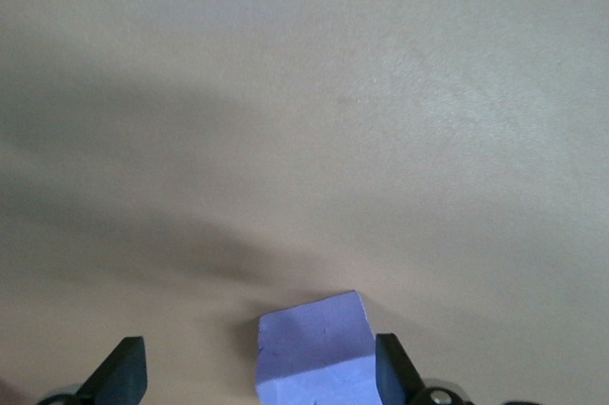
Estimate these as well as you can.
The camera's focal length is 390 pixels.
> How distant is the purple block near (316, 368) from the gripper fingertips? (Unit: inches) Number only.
1.2
